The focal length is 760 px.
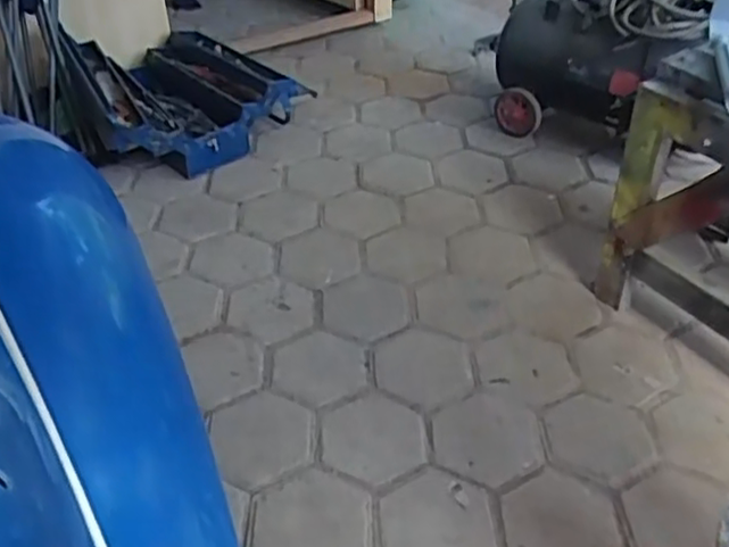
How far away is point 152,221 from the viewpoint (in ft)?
6.272

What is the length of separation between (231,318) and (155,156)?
0.660 m

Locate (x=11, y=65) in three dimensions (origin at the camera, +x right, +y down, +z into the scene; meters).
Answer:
(-1.065, -0.629, 2.296)

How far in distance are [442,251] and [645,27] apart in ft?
2.275

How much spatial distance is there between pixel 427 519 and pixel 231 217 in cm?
98.9

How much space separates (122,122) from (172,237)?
33.8 centimetres

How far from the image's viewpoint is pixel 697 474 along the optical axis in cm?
129.7

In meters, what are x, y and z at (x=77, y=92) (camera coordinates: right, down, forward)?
(-0.842, -0.531, 2.235)

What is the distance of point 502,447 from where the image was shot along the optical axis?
1.344 m

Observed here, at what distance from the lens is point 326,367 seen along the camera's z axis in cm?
150.7

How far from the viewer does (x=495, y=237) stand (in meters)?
1.815

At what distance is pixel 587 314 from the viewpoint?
5.280 feet

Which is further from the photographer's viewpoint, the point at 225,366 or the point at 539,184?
the point at 539,184

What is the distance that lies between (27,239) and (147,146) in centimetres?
142.6

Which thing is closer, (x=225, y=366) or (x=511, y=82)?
(x=225, y=366)

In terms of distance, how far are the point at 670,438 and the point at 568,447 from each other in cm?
19.1

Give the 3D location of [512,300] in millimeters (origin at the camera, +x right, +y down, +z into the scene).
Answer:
(319, 59, 1647)

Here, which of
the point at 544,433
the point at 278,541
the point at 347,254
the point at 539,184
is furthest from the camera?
the point at 539,184

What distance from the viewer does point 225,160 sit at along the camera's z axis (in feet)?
7.002

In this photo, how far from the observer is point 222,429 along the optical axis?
4.551 feet

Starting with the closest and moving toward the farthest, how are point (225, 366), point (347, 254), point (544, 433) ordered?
point (544, 433) → point (225, 366) → point (347, 254)

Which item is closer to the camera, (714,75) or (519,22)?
(714,75)

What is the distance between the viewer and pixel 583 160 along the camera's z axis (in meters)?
2.034
